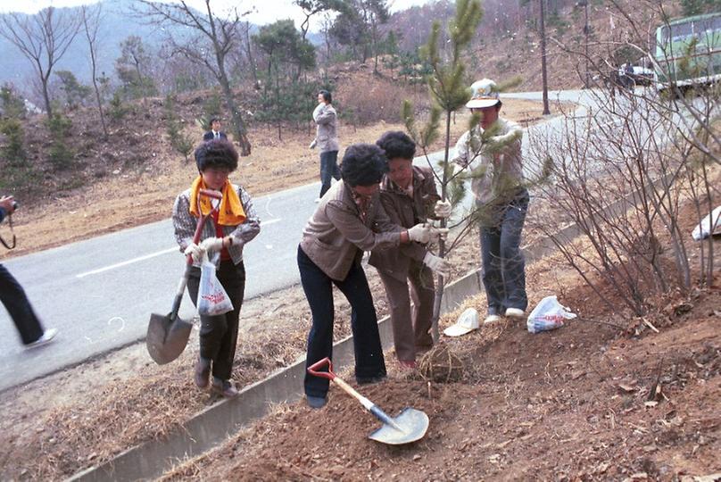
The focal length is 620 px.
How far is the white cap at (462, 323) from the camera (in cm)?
432.0
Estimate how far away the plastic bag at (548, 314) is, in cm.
388.7
